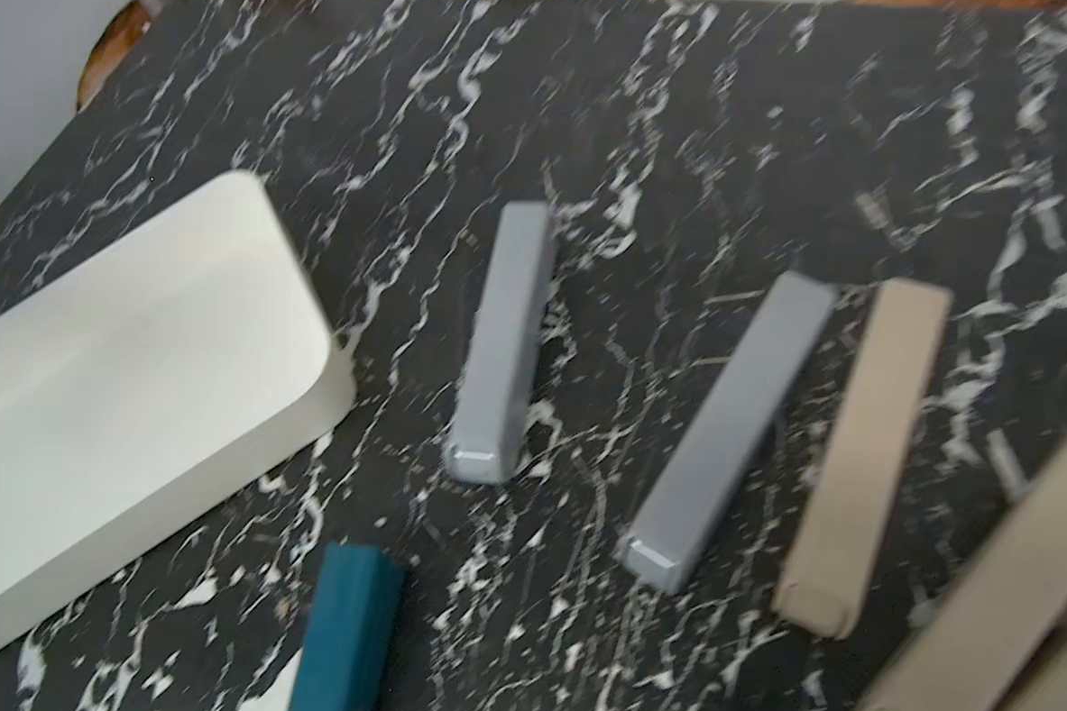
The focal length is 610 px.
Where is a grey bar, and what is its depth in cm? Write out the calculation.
Location: (681, 511)
Edges: (642, 581), (814, 280)
Size in pixels = √((814 − 642)² + (581 − 280)²) = 347 px
Real size ≈ 14.5 cm
Depth = focal length × real size ÷ size in pixels = 610 × 14.5 ÷ 347 = 25.5 cm
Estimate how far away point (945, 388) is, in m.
0.275
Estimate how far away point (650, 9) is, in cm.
43.3
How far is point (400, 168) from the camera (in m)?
0.423
